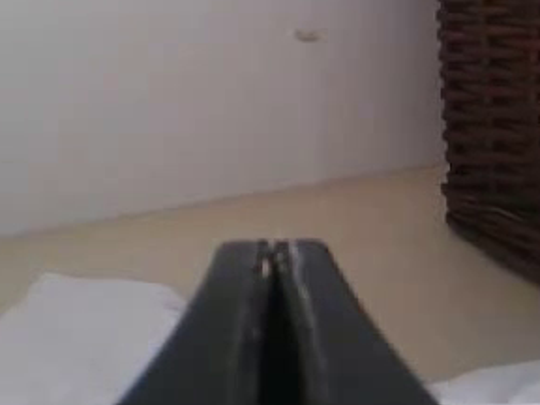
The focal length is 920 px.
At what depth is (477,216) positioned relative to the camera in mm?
583

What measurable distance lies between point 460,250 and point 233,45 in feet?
0.687

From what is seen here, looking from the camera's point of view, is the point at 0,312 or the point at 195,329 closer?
the point at 195,329

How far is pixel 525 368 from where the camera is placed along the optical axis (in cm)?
48.4

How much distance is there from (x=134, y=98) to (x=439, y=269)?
242 mm

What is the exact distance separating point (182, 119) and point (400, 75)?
0.542ft

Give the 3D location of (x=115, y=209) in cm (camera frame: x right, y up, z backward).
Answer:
(-11.4, -0.4, -68.9)

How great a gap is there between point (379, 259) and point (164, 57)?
0.670ft

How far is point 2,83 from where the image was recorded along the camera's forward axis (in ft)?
2.072

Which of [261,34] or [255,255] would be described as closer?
[255,255]

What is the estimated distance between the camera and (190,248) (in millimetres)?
639

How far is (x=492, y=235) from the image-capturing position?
576 millimetres

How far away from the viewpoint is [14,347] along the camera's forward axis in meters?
0.553

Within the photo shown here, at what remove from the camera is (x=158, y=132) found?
66.8 centimetres

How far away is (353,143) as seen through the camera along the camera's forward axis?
70.1cm

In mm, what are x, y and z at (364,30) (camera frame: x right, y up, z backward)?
(69, 124, -663)

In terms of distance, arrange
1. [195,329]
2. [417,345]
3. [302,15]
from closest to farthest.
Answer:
[195,329], [417,345], [302,15]

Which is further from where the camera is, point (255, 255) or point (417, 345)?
point (417, 345)

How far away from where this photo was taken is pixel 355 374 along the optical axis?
87mm

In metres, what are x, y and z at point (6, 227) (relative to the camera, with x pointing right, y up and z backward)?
(-0.191, -0.017, -0.680)

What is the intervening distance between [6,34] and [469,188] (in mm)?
322

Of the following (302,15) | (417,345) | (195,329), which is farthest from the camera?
(302,15)

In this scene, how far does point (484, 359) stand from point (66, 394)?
0.719 ft
